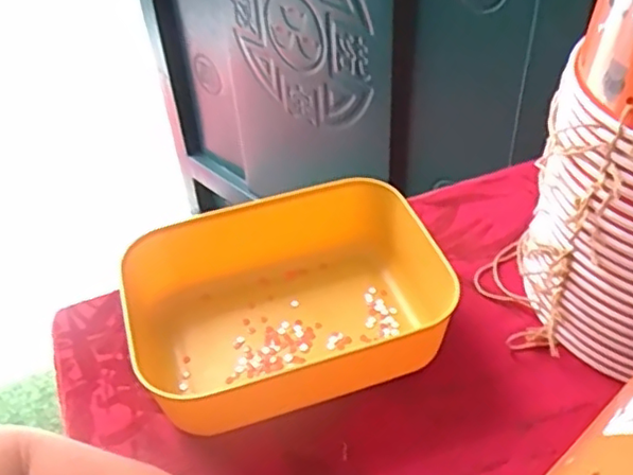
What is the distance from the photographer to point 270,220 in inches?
18.48

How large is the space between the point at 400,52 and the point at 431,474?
49.4 centimetres

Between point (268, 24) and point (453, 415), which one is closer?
point (453, 415)

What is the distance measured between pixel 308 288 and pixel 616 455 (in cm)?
26.7

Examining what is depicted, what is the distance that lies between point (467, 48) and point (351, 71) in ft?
0.516

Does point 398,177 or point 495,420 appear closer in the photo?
point 495,420

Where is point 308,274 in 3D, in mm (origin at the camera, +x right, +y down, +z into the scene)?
(-6, 26, 485)

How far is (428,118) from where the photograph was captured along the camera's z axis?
76.6 centimetres

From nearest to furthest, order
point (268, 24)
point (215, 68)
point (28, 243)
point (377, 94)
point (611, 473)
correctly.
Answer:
point (611, 473) → point (28, 243) → point (377, 94) → point (268, 24) → point (215, 68)

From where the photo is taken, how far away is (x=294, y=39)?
2.896 ft

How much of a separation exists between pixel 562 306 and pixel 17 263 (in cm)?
33.0

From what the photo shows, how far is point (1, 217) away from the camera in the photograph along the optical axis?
338mm

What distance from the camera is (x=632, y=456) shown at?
0.235 meters

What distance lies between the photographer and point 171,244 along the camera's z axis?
45.0 centimetres

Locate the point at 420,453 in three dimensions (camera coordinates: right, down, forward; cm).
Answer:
(5.9, 12.3, 38.3)

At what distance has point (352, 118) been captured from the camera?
0.863m

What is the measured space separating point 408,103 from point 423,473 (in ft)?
1.620

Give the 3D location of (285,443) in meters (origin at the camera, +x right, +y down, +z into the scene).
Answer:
(-0.018, 0.119, 0.386)

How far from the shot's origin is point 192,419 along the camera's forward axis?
0.366 meters

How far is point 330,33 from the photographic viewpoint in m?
0.814

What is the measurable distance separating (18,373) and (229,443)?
181mm

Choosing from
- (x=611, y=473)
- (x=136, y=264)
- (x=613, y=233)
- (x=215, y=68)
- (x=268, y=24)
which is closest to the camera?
(x=611, y=473)

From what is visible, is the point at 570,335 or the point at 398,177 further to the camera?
the point at 398,177
